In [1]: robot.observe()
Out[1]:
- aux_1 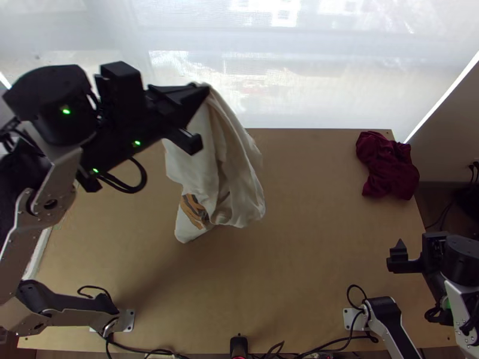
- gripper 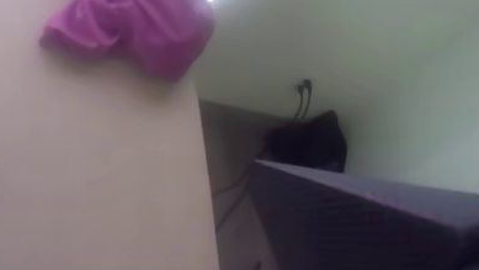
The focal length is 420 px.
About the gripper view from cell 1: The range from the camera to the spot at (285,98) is one hundred sixty-three centimetres.
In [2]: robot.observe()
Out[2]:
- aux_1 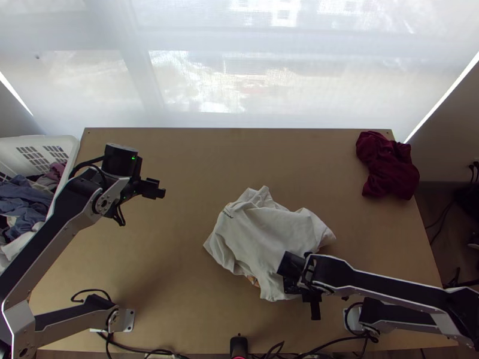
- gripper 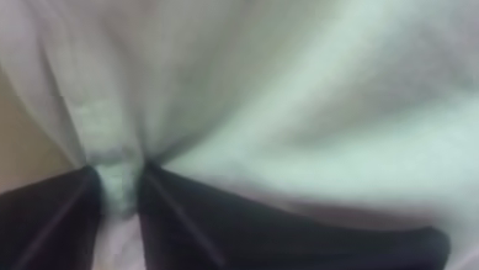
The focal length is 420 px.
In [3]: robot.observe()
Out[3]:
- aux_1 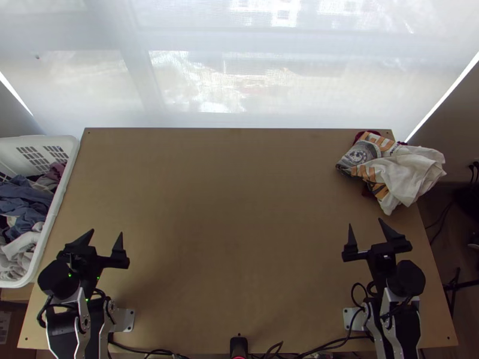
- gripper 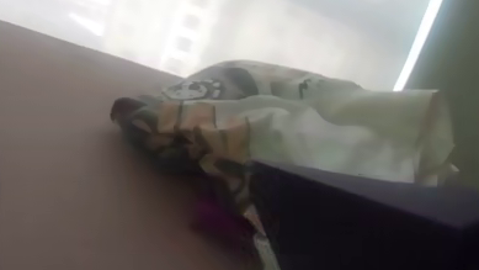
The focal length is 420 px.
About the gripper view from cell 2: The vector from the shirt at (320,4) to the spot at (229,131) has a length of four centimetres.
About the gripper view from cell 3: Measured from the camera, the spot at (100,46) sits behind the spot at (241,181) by forty-two centimetres.
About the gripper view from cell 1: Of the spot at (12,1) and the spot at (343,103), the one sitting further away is the spot at (343,103).
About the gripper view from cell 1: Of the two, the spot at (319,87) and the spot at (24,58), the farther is the spot at (319,87).
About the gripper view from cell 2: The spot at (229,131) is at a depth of ten centimetres.
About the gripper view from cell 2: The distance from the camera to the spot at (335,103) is eleven centimetres.
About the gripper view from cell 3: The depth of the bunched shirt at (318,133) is thirty-three centimetres.
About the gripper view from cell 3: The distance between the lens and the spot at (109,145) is thirty-six centimetres.
